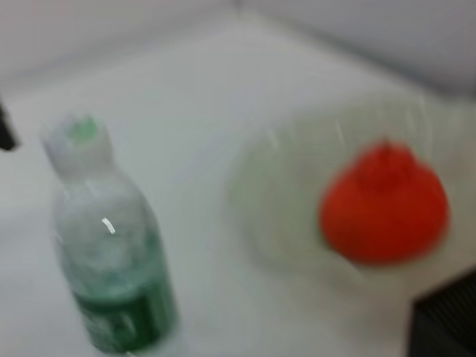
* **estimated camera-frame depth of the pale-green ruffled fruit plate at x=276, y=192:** 50.2 cm
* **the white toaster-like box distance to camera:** White toaster-like box not visible
